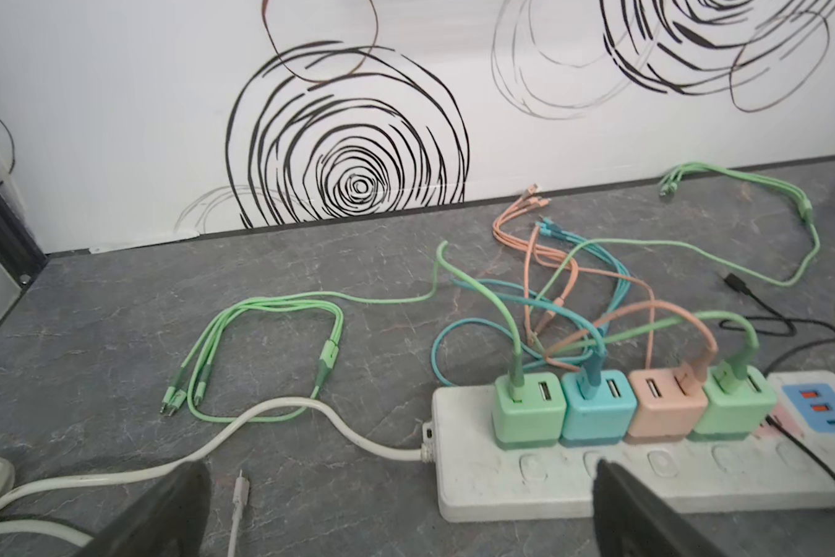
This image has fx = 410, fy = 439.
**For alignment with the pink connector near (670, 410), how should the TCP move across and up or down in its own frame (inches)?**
The sideways and vertical offset from the gripper's axis to the pink connector near (670, 410) is 7 in right and 4 in down.

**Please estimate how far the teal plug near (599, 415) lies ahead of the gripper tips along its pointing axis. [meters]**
Approximately 0.12 m.

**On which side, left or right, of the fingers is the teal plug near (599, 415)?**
Confirmed: right.

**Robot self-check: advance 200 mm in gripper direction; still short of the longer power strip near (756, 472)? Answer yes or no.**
No

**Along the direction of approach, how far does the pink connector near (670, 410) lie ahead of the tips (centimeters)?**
About 12 cm.

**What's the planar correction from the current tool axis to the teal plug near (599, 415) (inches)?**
In the gripper's own frame, pointing the fingers straight at the teal plug near (599, 415) calls for a shift of 5 in right and 4 in down.

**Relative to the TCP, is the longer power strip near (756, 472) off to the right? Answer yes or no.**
Yes

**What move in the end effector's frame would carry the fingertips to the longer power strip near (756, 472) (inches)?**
Go 9 in right, 6 in down and 4 in forward.

